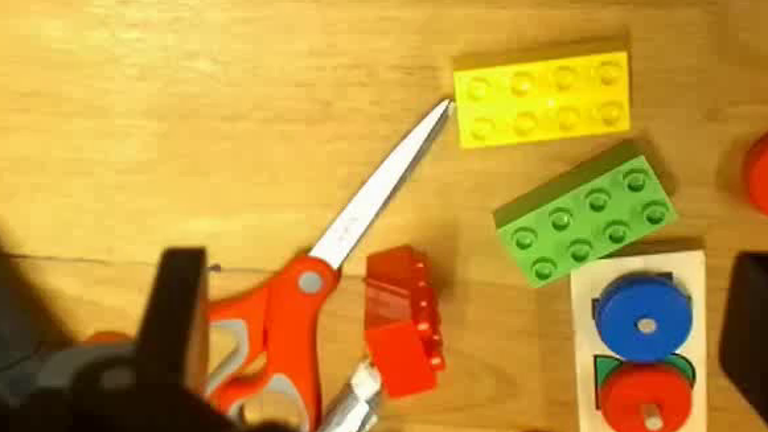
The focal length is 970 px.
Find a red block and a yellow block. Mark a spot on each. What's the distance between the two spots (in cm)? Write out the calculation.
Red block: at (401, 323), depth ≈ 36.6 cm
Yellow block: at (543, 99), depth ≈ 36.9 cm
Offset across the image ≈ 10.1 cm
Depth offset = 36.9 − 36.6 = 0.3 cm
Straight-line distance = √(offset across the image² + depth offset²) = √(10.1² + 0.3²) = 10.1 cm
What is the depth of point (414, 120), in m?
0.398
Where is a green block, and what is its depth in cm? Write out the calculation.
Pixel: (586, 216)
Edges: (508, 255), (661, 175)
Span in pixels = √((661 − 508)² + (255 − 175)²) = 173 px
Actual span ≈ 6.6 cm
Depth = focal length × actual span / span in pixels = 970 × 6.6 / 173 = 37.0 cm
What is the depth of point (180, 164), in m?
0.423
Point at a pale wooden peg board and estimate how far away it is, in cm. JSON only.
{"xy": [592, 382], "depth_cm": 42.0}
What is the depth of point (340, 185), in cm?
41.4
